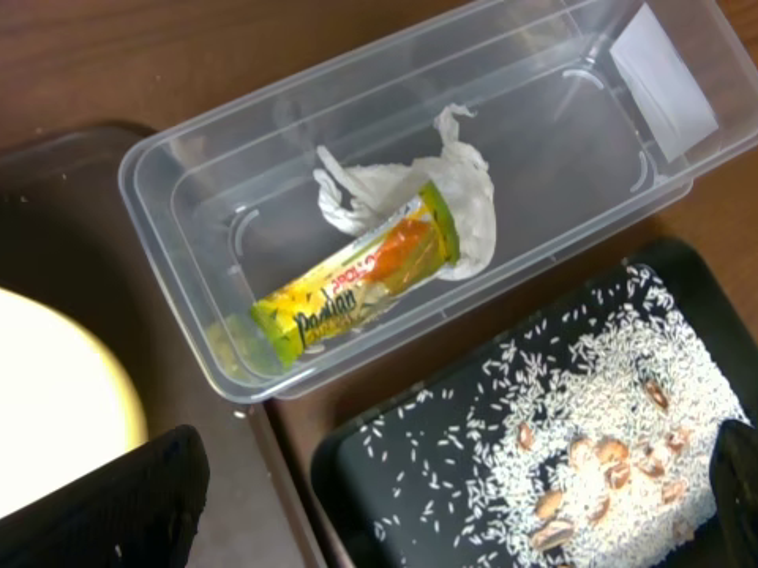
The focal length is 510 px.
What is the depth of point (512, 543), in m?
0.32
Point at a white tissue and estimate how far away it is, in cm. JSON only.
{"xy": [381, 186], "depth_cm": 31.7}
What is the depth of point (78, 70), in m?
0.35
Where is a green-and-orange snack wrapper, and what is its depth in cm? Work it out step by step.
Position in the image: (332, 300)
Opposite edges: (272, 341), (450, 216)
Size in the image = sqrt((450 - 272)**2 + (341 - 216)**2) = 218 px
Real size ~ 13.0 cm
Distance = focal length * real size / size in the image = 510 * 13.0 / 218 = 30.4 cm
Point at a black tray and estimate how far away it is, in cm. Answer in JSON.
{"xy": [349, 483], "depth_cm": 31.5}
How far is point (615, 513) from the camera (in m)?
0.33
